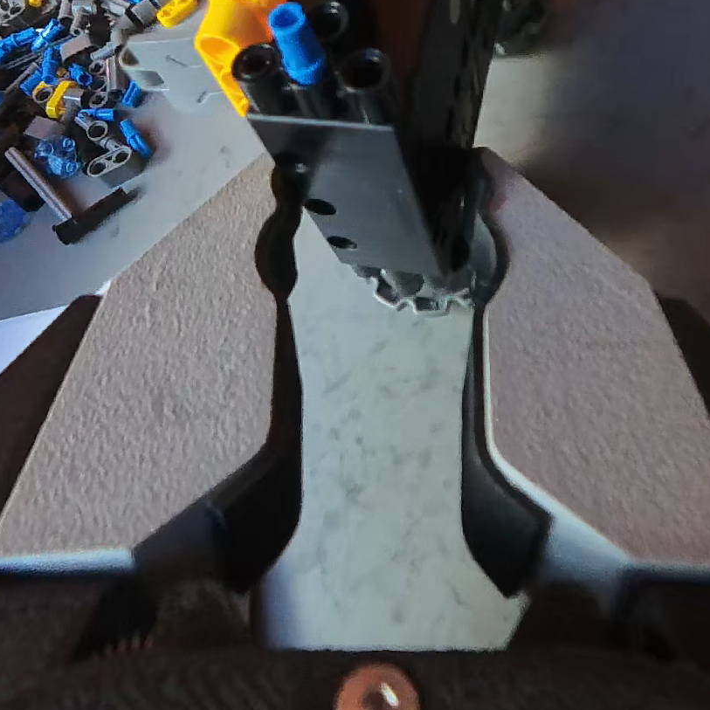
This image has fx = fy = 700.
Query: How far from the point at [450, 233] is the blue pin near [292, 43]? A rough figure will do.
Result: About 6 cm.
Query: Along the viewing direction, how far away is the point at [472, 340]? A rough figure will do.
Result: About 9 cm.
Query: Between the point at [72, 189] and the point at [286, 368], which is at greater depth?
Result: The point at [72, 189].
Query: is the blue pin near [292, 43] behind the point at [599, 73] depth-wise
Answer yes or no.
Result: No.
Query: Next: the point at [287, 65] or the point at [633, 80], which is closer to the camera?
Result: The point at [287, 65].
Query: How far is it from the point at [599, 73] over to the point at [633, 80]? A rough figure will do.
Result: About 1 cm.
Query: Estimate the distance between the camera and the point at [450, 233]. A rough figure will do.
Result: About 14 cm.
